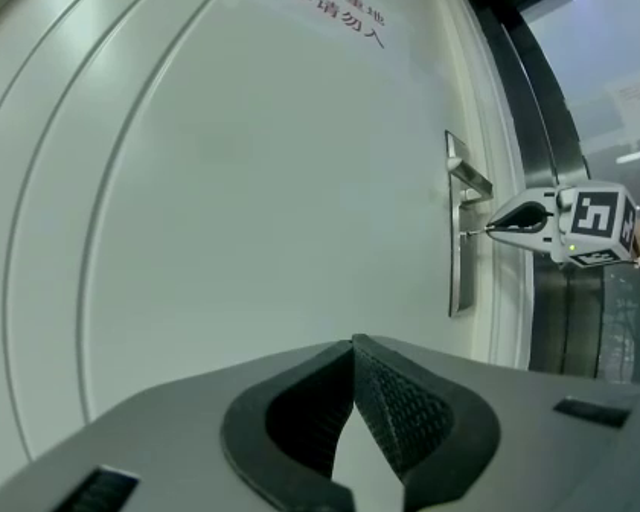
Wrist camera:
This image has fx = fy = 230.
Which has the larger distance to the camera, point (538,316) or point (191,345)? -> point (538,316)
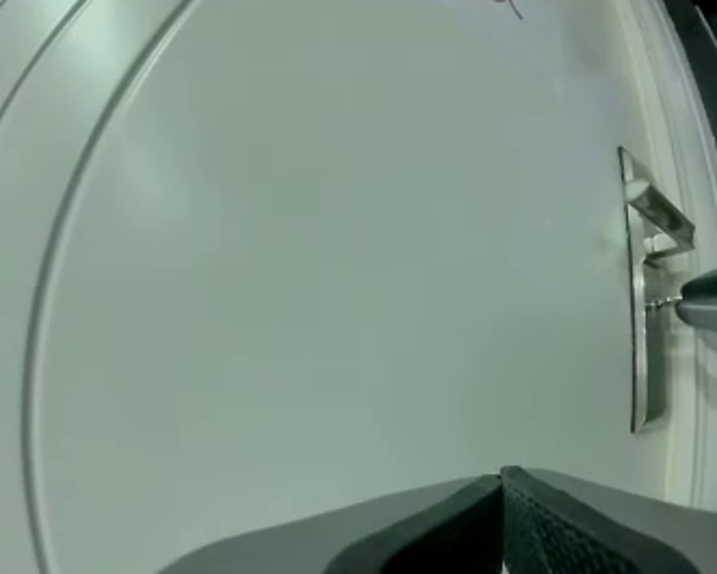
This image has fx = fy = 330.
Which has the larger distance to the camera, point (484,109) or point (276,306)? -> point (484,109)
